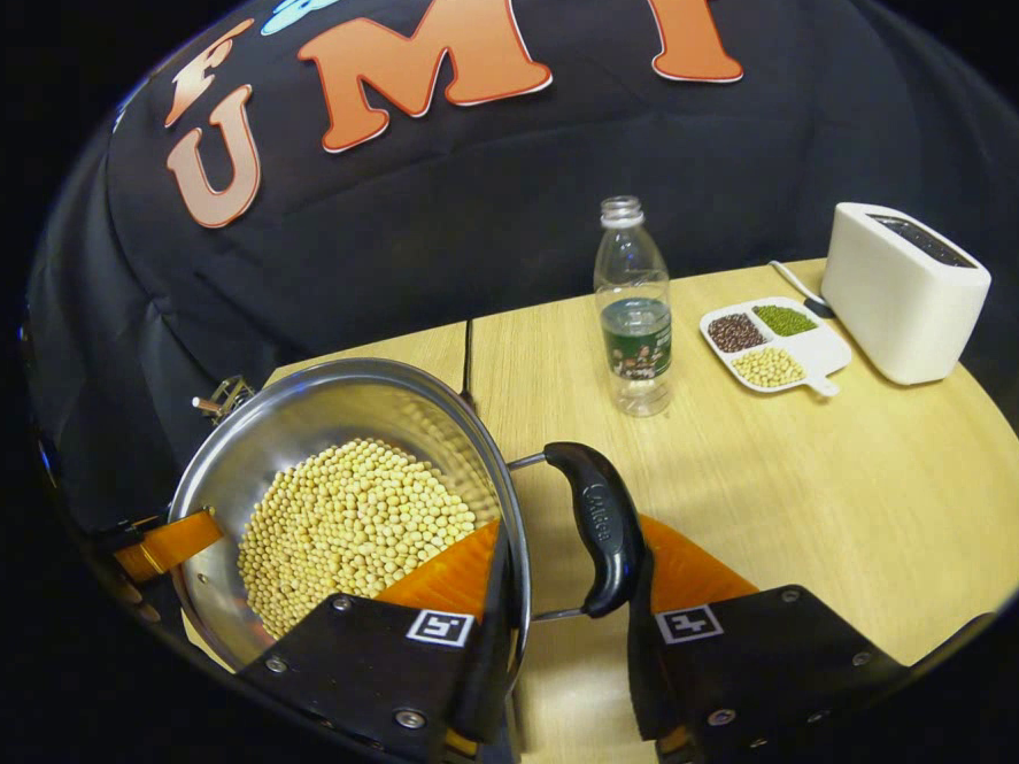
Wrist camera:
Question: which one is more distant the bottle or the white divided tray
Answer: the white divided tray

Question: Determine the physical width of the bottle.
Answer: 5.5 centimetres

